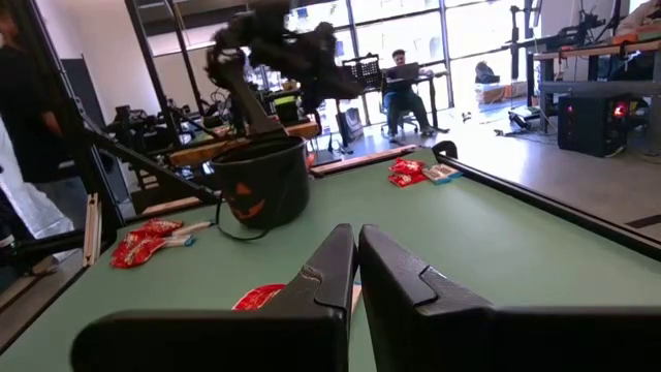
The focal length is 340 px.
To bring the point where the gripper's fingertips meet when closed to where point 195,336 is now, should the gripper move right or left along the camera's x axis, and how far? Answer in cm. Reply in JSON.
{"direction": "left", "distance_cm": 2.4}

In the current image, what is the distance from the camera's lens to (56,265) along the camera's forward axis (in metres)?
2.714

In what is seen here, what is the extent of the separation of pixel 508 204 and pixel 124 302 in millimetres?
579

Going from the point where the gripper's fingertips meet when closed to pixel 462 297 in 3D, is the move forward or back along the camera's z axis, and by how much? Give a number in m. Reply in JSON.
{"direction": "back", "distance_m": 0.046}

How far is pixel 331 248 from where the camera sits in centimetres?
8.6

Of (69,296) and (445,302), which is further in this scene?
(69,296)

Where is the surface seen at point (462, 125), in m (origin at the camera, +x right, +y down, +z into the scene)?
(1.733, -0.782, 4.404)

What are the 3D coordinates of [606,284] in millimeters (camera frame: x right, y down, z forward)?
(268, 96, 323)

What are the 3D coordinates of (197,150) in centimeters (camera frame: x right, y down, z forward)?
(-63.9, -17.1, 164.1)

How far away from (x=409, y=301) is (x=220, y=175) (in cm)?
53.3

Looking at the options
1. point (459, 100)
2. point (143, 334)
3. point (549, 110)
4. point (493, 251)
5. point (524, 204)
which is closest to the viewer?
point (143, 334)

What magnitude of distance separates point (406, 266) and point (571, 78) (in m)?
4.184

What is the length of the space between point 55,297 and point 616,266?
2.446ft

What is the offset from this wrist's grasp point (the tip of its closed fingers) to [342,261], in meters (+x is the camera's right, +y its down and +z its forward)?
(-0.008, -0.001, -0.031)

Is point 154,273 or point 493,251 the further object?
point 154,273

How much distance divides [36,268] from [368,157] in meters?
3.150

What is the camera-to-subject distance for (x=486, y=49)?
13.838 ft

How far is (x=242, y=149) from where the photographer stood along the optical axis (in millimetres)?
668

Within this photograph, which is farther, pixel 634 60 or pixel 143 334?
pixel 634 60

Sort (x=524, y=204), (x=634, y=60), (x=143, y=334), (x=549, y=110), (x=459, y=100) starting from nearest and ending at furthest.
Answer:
(x=143, y=334), (x=524, y=204), (x=634, y=60), (x=549, y=110), (x=459, y=100)

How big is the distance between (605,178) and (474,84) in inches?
90.42

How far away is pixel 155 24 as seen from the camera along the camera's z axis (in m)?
3.569

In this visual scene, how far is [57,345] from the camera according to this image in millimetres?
402

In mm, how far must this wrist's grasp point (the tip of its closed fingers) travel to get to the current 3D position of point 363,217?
469

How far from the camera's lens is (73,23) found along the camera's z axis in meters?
3.312

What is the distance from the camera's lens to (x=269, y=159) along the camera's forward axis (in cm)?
53.2

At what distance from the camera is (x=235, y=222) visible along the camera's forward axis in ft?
2.163
